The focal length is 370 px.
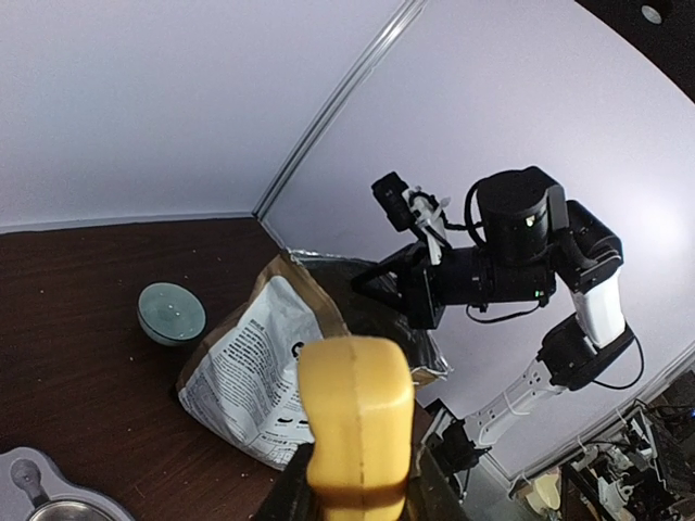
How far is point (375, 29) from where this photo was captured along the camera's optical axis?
0.768m

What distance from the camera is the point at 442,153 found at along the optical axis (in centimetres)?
78.3

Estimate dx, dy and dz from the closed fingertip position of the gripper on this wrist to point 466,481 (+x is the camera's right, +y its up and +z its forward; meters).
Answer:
(0.238, -0.408, 0.596)

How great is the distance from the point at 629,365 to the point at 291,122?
3.208ft

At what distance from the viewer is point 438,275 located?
33.8 cm

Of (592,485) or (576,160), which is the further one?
(592,485)

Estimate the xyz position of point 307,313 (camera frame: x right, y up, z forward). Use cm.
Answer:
(-3.7, -3.1, 26.9)

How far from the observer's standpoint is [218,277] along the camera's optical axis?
70.9 cm

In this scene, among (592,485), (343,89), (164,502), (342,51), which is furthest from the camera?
(592,485)

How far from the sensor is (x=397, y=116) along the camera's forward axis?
2.682 ft

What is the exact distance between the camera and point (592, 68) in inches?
23.44

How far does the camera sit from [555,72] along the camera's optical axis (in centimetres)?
63.6

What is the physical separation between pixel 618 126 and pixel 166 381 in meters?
0.958

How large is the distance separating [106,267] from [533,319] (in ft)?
2.799

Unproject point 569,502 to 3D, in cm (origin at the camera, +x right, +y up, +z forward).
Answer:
(66.8, -72.6, 86.1)

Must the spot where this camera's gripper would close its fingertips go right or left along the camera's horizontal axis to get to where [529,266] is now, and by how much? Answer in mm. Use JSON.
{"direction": "right", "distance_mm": 148}

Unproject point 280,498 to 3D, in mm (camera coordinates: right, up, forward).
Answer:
(-16, -47, 65)

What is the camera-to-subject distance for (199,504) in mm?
367

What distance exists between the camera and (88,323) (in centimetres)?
43.8

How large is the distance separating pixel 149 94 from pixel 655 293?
1050 millimetres

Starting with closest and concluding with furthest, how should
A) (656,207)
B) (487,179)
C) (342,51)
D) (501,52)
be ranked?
(487,179)
(656,207)
(501,52)
(342,51)

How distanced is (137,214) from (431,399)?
2.674ft

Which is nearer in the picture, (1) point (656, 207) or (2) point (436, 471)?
(2) point (436, 471)

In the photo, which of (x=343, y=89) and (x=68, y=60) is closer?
(x=68, y=60)

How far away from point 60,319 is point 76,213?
0.240 meters

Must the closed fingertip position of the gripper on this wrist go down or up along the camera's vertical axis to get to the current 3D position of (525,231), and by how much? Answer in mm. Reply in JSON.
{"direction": "up", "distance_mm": 83}

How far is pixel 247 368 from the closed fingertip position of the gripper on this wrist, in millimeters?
223
